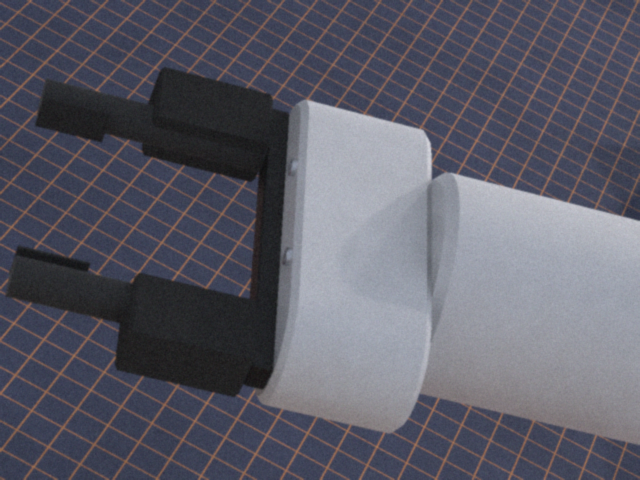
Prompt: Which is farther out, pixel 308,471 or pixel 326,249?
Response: pixel 308,471

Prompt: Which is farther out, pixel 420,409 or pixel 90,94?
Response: pixel 420,409

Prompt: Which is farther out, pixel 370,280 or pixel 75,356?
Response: pixel 75,356

